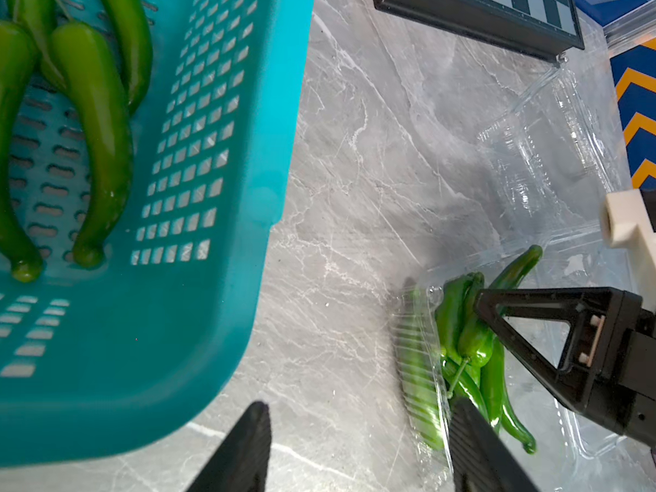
Operator: between the point at <250, 209> and the point at <519, 40> which is further from camera
Reply in plain English.
Robot: Out of the point at <250, 209> and the point at <519, 40>, the one further from the camera is the point at <519, 40>.
Operator: between the point at <308, 365> and the point at <98, 64> which is further from camera
Reply in plain English.
Robot: Out of the point at <308, 365> and the point at <98, 64>, the one further from the camera is the point at <308, 365>.
Operator: between the point at <53, 71> and the point at <383, 345> which is further from camera
Reply in plain English.
Robot: Out of the point at <53, 71> and the point at <383, 345>, the one further from the camera is the point at <383, 345>.
Operator: Along the viewing direction, how far away is the point at <351, 439>? Reply in plain English.
Robot: The camera sees the point at <351, 439> at a depth of 25.0 centimeters.
Operator: Estimate how far the point at <250, 209> lies from the point at <519, 40> in the physical scene. Reply in plain English.
Robot: The straight-line distance between the point at <519, 40> and the point at <250, 209> is 42.7 centimeters.
Operator: Say how far the point at <53, 71> is from the point at <308, 365>. Reply in plain English.
Robot: The point at <53, 71> and the point at <308, 365> sit about 19.5 centimeters from each other.
